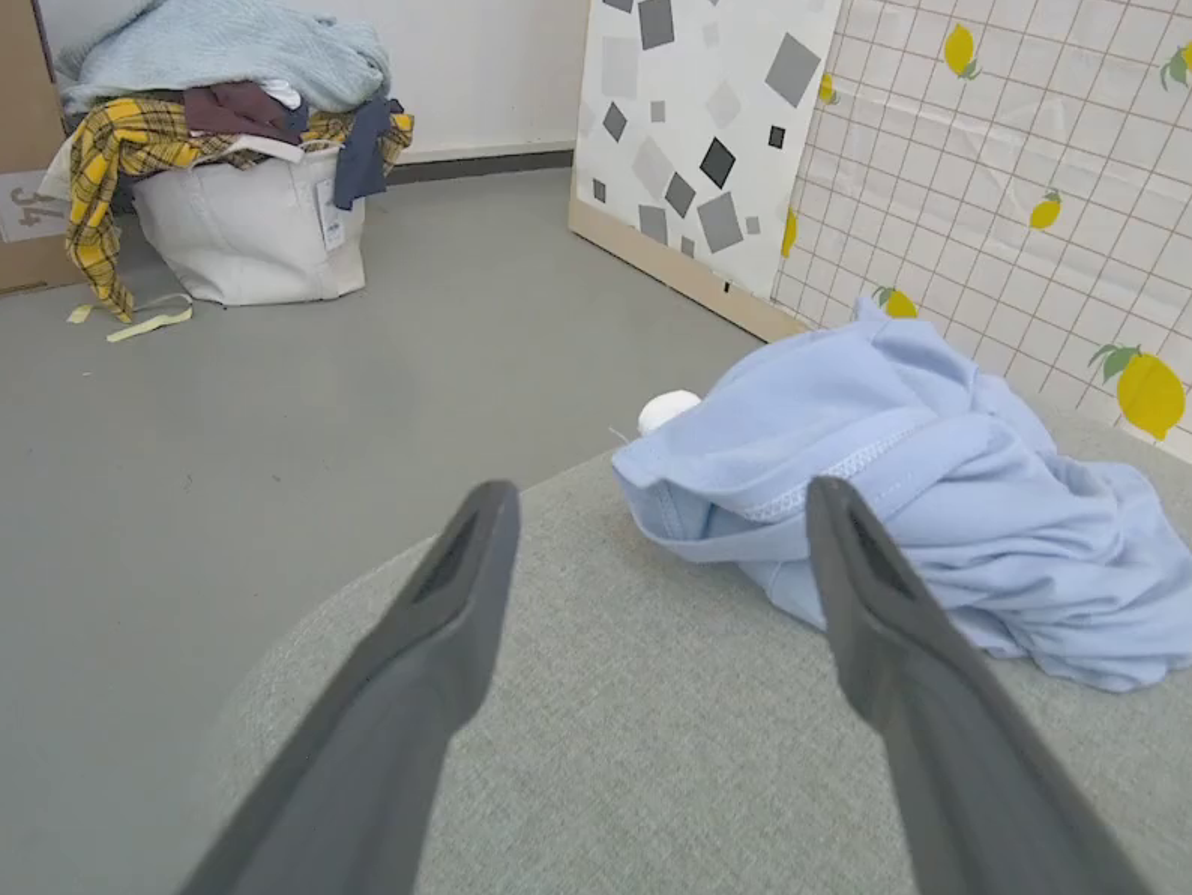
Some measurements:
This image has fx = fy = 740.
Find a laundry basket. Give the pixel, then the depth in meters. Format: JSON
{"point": [248, 224], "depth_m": 1.129}
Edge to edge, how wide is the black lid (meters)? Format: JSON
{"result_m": null}
